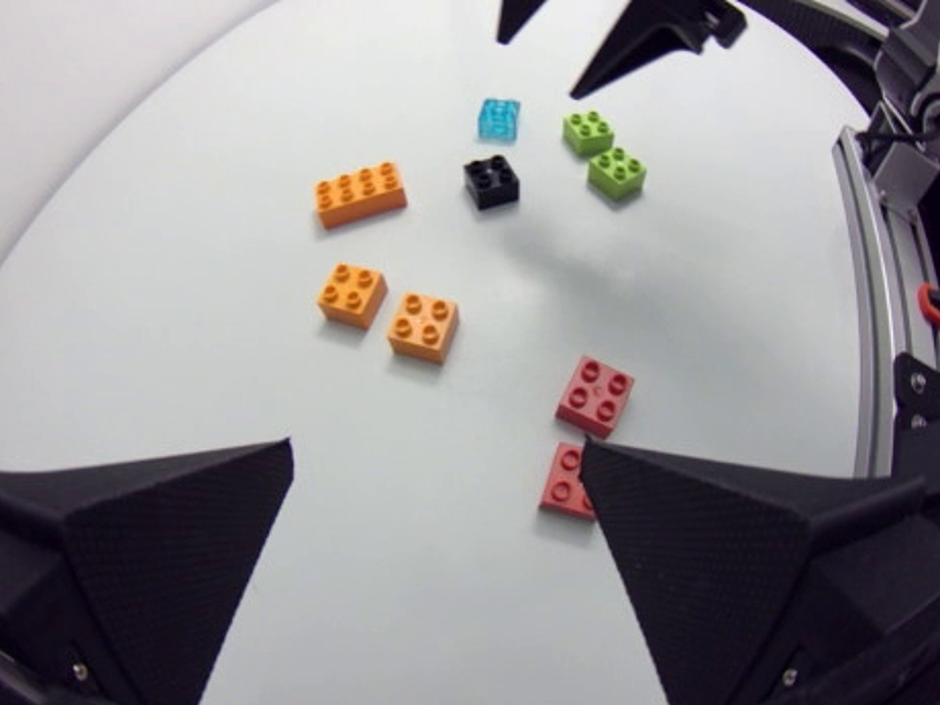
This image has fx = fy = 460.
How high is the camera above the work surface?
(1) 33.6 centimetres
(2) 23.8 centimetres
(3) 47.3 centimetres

2

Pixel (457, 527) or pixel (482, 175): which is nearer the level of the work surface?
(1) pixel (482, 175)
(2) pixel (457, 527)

2

